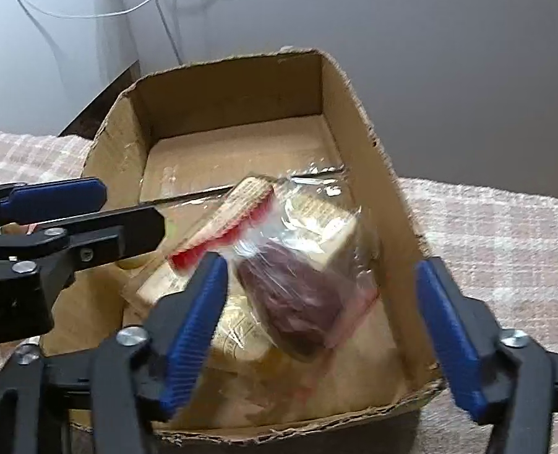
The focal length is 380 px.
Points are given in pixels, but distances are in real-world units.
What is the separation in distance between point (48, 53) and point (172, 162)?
17.69 inches

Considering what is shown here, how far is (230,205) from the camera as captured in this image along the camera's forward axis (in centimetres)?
21.7

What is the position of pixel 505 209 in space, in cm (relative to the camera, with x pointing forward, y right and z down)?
(22.7, 15.3, -0.8)

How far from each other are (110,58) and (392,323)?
2.390 feet

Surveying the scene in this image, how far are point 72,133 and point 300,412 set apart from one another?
751 mm

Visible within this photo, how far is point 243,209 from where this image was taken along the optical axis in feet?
0.697

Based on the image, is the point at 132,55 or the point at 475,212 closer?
the point at 475,212

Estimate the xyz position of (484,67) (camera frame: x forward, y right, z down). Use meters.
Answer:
(0.508, 0.328, -0.248)

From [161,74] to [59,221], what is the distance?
0.629 feet

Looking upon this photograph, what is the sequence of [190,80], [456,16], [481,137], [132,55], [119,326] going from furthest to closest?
[132,55]
[481,137]
[456,16]
[190,80]
[119,326]

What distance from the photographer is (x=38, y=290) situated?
88 millimetres

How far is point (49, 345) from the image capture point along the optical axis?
0.145 meters

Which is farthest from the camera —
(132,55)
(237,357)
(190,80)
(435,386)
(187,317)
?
(132,55)

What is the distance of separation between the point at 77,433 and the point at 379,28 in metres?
0.619

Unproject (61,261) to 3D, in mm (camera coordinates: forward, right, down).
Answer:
(107, -69, 13)

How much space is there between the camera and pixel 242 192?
0.223 meters

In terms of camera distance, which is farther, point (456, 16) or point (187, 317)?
point (456, 16)

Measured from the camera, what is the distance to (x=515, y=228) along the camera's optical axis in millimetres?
217

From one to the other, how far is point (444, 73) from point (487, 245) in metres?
0.441

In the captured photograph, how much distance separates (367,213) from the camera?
0.731 ft

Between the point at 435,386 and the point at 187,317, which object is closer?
the point at 187,317

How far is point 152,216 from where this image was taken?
15.1cm

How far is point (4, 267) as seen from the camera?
0.087 m
